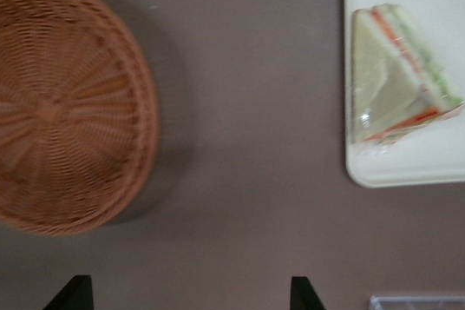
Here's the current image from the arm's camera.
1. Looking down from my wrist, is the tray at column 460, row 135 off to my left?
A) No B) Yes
A
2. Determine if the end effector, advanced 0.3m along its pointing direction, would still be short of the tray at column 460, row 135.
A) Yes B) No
B
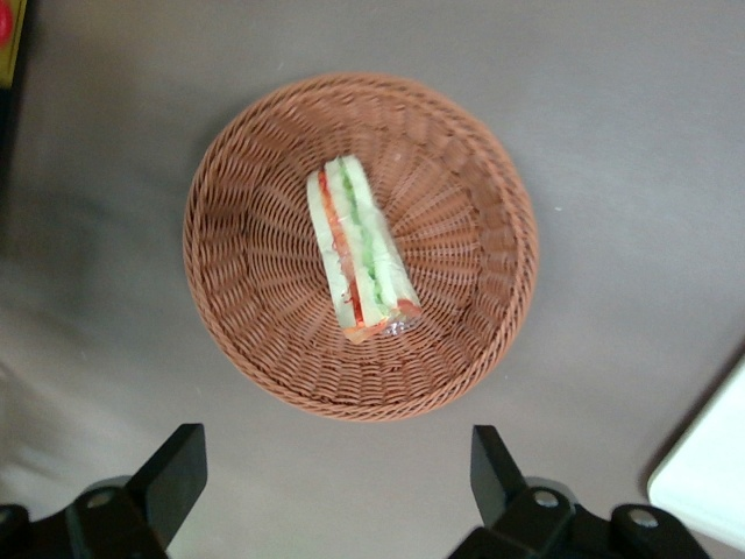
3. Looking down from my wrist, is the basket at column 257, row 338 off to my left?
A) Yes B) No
A
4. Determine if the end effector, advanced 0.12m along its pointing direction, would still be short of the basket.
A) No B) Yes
B
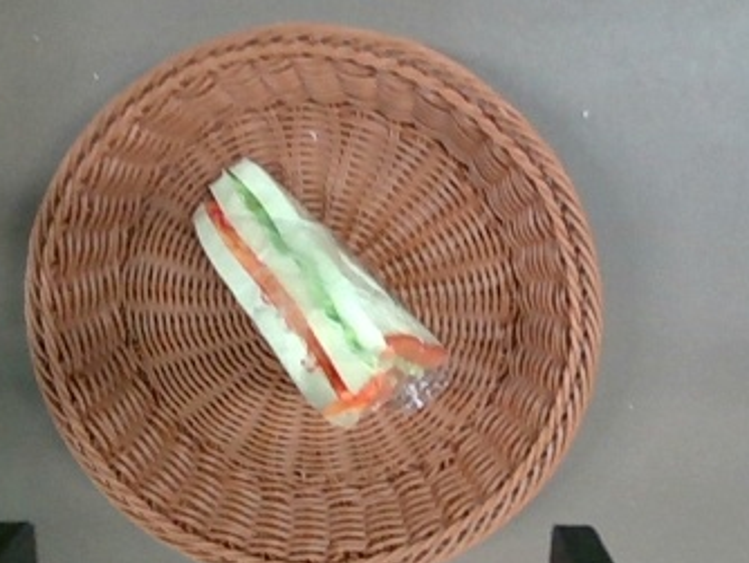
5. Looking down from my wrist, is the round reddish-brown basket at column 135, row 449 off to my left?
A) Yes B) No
A
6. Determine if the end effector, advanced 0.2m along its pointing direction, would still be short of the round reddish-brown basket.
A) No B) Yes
B
